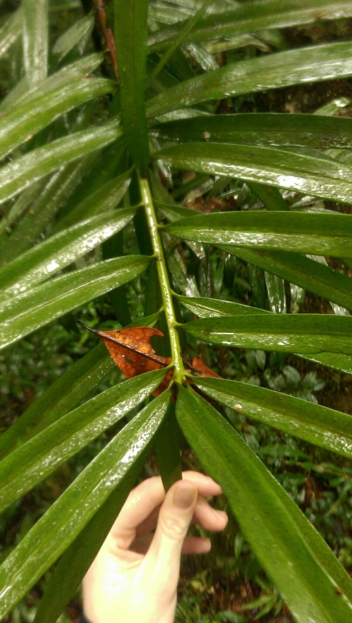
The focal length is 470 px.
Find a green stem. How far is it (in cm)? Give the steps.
Location: (163, 280)
Edge pixels: (144, 179), (182, 381)
Apparent span = √((182 − 144)² + (381 − 179)²) = 206 px
Actual span ≈ 14.0 cm
Depth = focal length × actual span / apparent span = 470 × 14.0 / 206 = 31.9 cm
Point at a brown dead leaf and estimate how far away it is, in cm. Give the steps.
Location: (142, 353)
Edge pixels: (77, 323), (218, 377)
Apparent span = √((218 − 77)² + (377 − 323)²) = 151 px
Actual span ≈ 9.6 cm
Depth = focal length × actual span / apparent span = 470 × 9.6 / 151 = 29.9 cm
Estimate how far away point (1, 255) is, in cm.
40.0
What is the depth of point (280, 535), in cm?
22.0
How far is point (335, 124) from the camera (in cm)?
32.3
